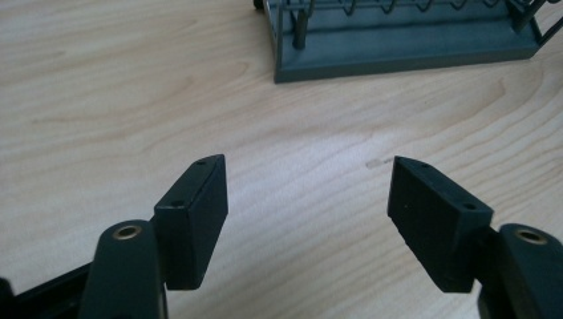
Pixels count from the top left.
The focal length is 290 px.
**i need the depth for the basket at (404, 40)**
0.219 m.

**i need the depth for the surface at (365, 174)**
0.178 m.

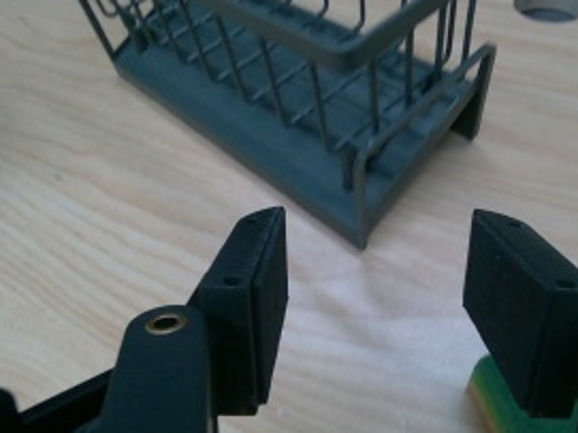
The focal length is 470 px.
**i need the depth for the surface at (201, 182)**
0.261 m.

**i need the depth for the surface at (574, 210)**
0.204 m.

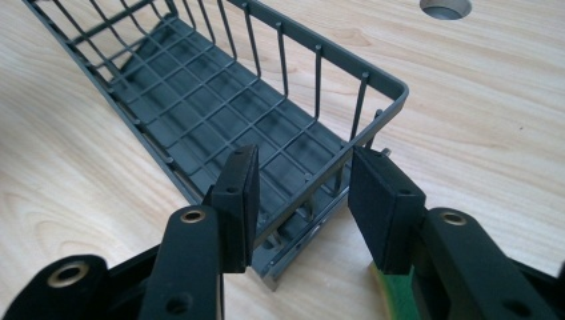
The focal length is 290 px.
**i need the depth for the basket at (201, 100)**
0.249 m.

**i need the depth for the surface at (100, 195)**
0.222 m.

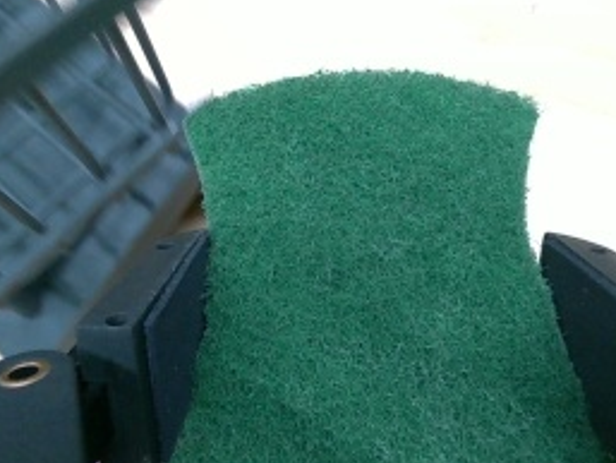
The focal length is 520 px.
**i need the depth for the surface at (164, 373)**
0.073 m.

**i need the depth for the surface at (379, 313)**
0.083 m.

